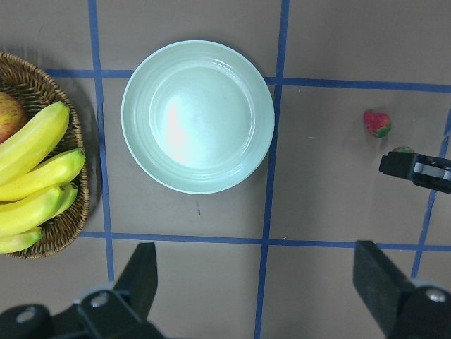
From this vantage point, how far off is the small red strawberry at 378,123 (centimetres)? A rough figure will do. Leave out the unit.
=> 42
What distance separates the plate at 198,109 from the camera (centimetres)? A rough figure will do. Leave out the unit.
=> 44
Estimate, in the real 3D scene, the distance from the small red strawberry at 378,123 to the plate at 198,109. (Unit: centimetres) A rough figure will do. Leave out the unit.
=> 23
Planning a pinch grasp: is the plate at 198,109 narrower than the 40 cm finger gap?
=> yes
